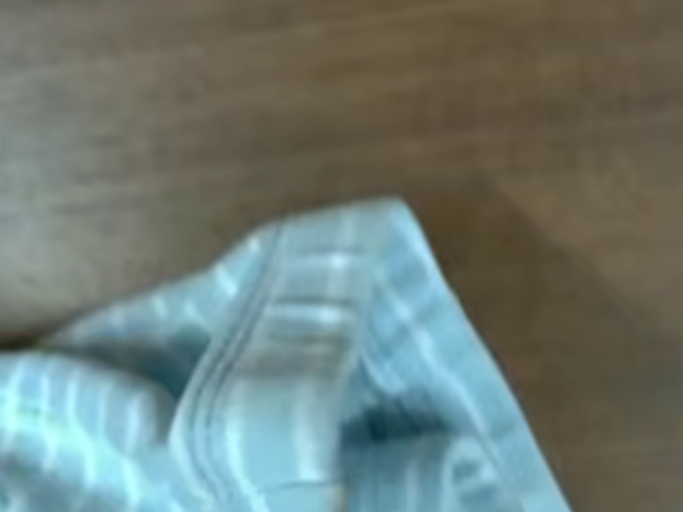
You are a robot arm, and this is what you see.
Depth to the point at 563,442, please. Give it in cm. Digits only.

16.5

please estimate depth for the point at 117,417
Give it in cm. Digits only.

15.9

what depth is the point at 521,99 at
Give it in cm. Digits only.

15.7

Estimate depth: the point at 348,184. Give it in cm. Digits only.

16.4

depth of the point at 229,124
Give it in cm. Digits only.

16.6

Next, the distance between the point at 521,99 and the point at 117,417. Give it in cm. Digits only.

11.0

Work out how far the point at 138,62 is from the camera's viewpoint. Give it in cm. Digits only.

16.7

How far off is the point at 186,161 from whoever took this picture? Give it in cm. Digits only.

16.8

